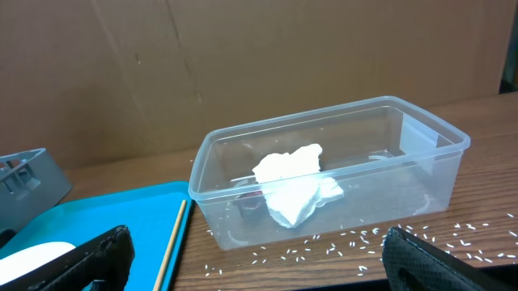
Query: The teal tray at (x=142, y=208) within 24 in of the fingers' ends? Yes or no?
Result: yes
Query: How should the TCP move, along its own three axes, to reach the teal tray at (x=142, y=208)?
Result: 7.9 in to the left / 8.6 in down / 11.5 in forward
